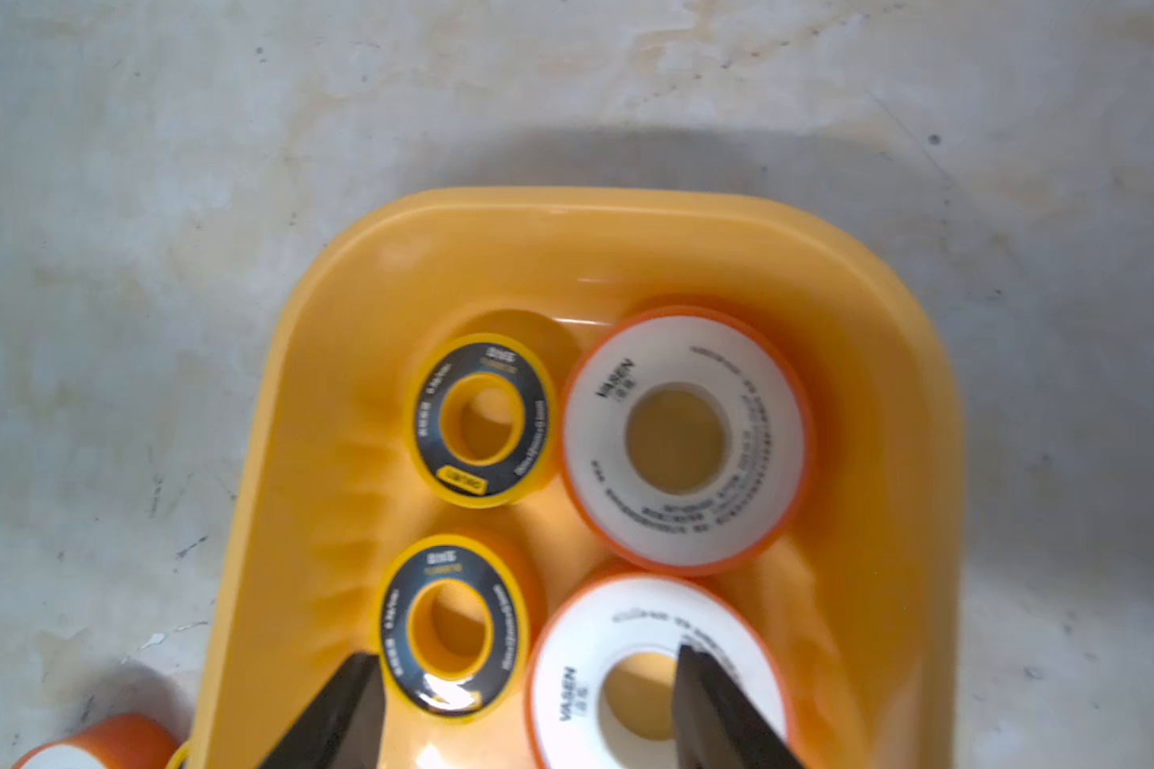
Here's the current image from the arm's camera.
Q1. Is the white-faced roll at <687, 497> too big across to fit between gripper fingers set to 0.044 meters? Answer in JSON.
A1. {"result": true}

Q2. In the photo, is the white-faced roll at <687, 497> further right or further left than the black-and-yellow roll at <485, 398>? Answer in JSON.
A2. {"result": "right"}

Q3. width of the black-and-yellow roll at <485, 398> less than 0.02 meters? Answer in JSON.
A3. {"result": false}

